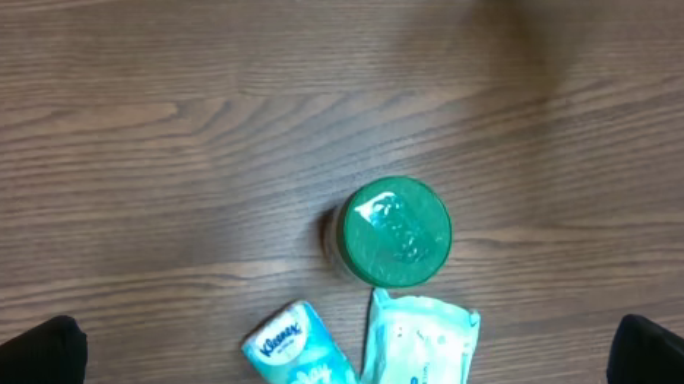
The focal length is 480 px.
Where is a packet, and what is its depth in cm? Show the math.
Position in the image: (421, 329)
Endpoints: (364, 362), (467, 377)
Size in pixels = √((467 - 364)² + (377 - 362)²) = 104 px
Real size ≈ 6.9 cm
Distance from the camera = focal length · real size / size in pixels = 480 · 6.9 / 104 = 31.8 cm
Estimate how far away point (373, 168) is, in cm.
36.7
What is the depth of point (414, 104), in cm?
38.3
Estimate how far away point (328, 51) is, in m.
0.38
